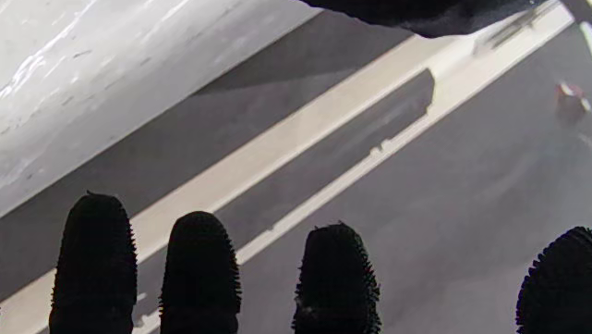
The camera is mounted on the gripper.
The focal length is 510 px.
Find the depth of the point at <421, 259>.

about 623 millimeters

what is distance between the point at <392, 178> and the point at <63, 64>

about 440 millimeters

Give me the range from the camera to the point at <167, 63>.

about 387 millimeters

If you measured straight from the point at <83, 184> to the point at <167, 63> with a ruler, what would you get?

about 157 millimeters

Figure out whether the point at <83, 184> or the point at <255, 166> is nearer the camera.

the point at <83, 184>

